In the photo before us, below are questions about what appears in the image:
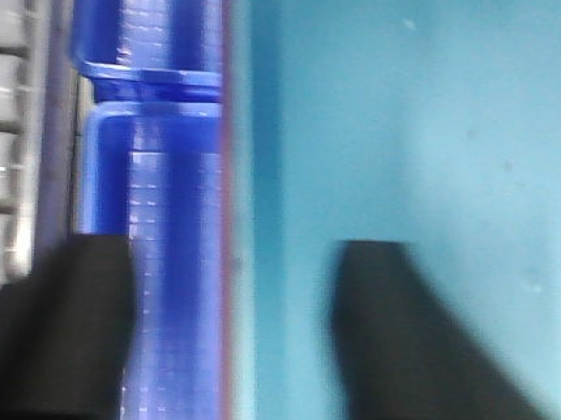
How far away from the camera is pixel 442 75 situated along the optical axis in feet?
0.87

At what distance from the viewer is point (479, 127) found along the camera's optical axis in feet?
0.87

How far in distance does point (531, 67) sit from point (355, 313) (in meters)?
0.20

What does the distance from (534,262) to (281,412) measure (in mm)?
114

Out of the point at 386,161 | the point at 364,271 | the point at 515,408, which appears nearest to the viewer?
the point at 515,408

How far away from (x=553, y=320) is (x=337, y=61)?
0.430 feet

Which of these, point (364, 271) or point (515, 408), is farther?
point (364, 271)

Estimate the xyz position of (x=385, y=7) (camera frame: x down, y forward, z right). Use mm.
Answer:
(-85, 267, 44)

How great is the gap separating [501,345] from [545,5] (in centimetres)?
14.1

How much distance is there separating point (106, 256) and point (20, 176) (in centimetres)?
17.5

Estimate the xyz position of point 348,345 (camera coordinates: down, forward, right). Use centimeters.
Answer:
(2.2, 10.9, 1.1)

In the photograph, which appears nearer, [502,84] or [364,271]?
[364,271]

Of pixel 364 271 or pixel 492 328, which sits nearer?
pixel 364 271

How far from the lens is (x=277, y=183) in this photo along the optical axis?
0.26 meters

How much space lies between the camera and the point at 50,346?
0.295 feet

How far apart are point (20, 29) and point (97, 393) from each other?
0.24 m

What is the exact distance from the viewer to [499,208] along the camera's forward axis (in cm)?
26.2

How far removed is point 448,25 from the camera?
0.27 m

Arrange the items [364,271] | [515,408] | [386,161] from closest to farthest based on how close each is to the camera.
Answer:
1. [515,408]
2. [364,271]
3. [386,161]

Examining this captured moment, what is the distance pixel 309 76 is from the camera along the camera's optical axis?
0.859 ft

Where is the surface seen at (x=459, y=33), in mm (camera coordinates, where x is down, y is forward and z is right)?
(-74, 268, 74)

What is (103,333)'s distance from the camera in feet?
0.32

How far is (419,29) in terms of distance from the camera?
0.876 ft
